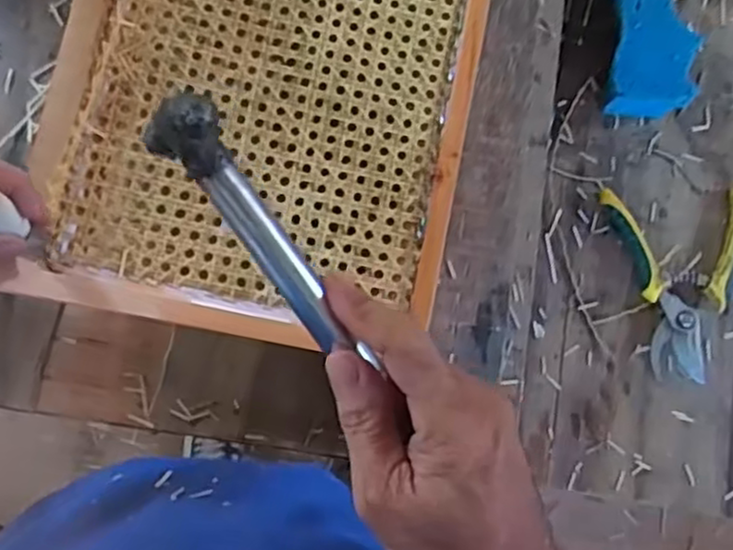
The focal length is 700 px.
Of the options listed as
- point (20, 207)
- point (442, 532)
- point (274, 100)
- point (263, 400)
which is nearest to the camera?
point (442, 532)

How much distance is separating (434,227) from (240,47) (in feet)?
0.669

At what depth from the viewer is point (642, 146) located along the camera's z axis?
65.8 centimetres

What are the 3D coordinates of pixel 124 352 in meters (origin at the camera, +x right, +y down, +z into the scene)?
(-0.215, 0.069, 0.624)

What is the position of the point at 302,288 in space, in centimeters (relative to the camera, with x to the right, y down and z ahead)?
(-2.9, 0.6, 31.7)

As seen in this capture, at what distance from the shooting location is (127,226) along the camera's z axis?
51.7cm

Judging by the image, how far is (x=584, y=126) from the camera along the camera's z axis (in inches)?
25.94

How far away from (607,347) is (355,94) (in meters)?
0.322

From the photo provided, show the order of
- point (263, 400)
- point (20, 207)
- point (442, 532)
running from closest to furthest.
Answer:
point (442, 532), point (20, 207), point (263, 400)

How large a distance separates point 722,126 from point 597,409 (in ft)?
0.946

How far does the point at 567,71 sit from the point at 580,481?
1.230 ft

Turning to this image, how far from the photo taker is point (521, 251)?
0.617 metres

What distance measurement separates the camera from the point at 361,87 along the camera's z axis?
544mm

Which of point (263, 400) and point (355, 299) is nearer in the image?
point (355, 299)

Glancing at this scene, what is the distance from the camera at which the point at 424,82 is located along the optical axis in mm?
549

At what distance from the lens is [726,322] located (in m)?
0.637

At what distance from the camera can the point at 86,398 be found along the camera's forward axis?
614 millimetres

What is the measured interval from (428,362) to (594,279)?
0.399 metres

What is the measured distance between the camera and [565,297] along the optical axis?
643 mm

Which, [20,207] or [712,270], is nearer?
[20,207]

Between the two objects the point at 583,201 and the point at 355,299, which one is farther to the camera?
the point at 583,201

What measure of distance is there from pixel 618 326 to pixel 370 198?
27.2 centimetres

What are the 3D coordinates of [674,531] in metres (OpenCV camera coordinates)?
(0.579, 0.483, 1.334)
